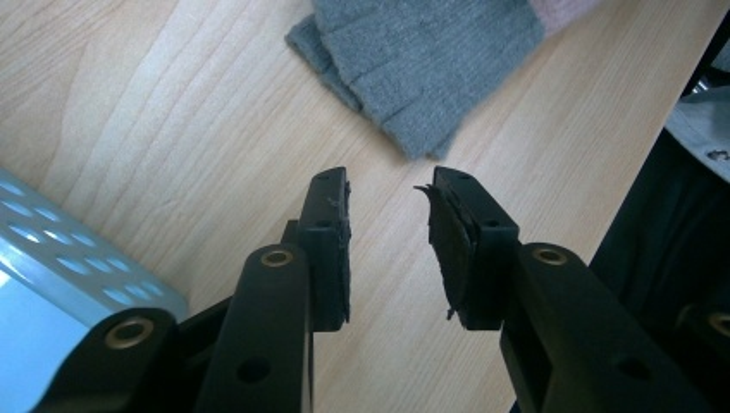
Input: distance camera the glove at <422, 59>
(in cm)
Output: Roughly 18.7 centimeters from the viewpoint.
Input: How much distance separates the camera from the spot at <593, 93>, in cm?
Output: Roughly 21.0 centimeters.
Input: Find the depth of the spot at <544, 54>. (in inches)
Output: 8.1 inches.
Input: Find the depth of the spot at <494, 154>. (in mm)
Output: The camera is 193 millimeters from the spot at <494, 154>.
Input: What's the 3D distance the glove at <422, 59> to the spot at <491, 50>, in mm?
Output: Looks like 39 millimeters.
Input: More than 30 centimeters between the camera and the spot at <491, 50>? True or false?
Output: false
